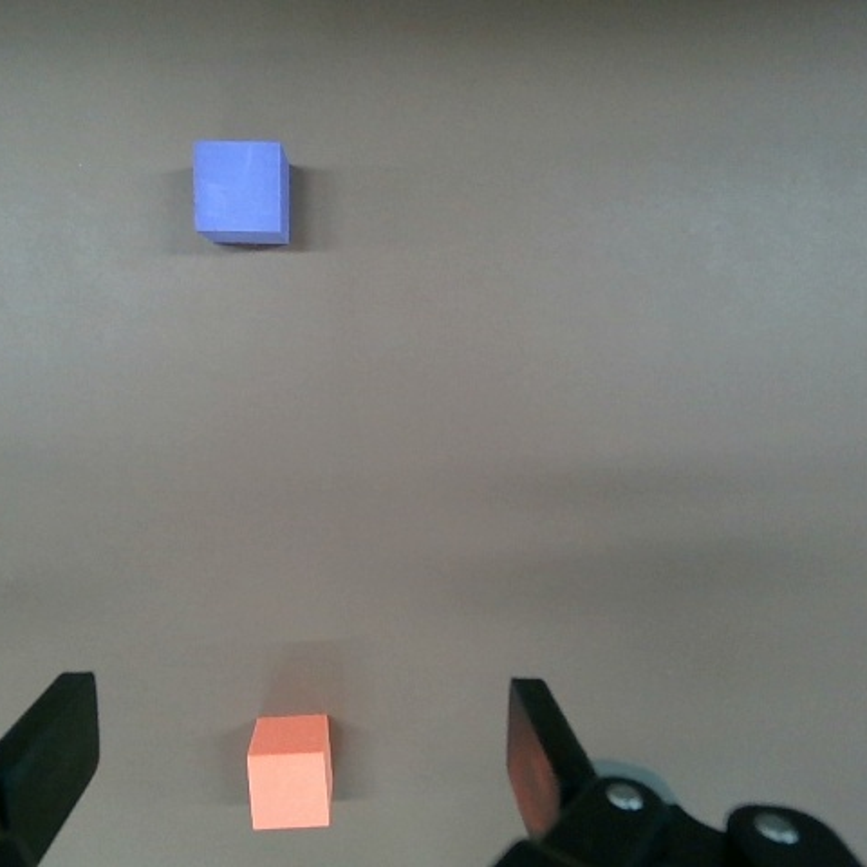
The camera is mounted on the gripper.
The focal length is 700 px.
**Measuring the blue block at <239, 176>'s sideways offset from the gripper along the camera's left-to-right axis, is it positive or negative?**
negative

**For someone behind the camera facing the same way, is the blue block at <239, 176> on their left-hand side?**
yes

